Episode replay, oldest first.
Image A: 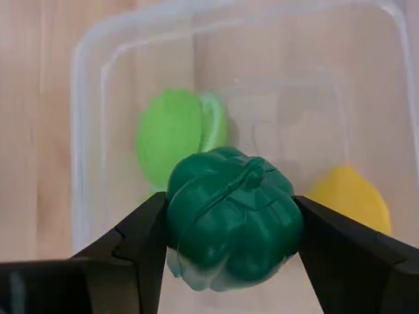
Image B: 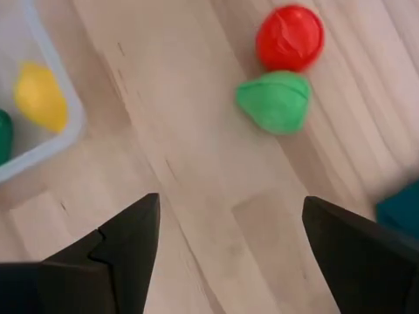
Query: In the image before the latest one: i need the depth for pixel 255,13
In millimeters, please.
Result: ~199 mm
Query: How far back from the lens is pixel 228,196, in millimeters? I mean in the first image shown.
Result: ~84 mm
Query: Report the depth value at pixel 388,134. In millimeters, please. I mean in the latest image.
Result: ~265 mm
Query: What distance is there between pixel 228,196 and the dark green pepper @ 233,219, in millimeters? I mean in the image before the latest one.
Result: ~7 mm
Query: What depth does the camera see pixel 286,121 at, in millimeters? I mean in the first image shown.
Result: ~187 mm
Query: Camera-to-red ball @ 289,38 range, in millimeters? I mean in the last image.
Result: ~223 mm
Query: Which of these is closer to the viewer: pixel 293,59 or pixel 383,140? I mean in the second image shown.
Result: pixel 293,59
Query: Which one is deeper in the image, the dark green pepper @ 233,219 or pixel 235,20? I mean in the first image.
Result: pixel 235,20
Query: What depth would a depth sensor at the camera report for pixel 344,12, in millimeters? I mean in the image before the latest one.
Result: ~185 mm
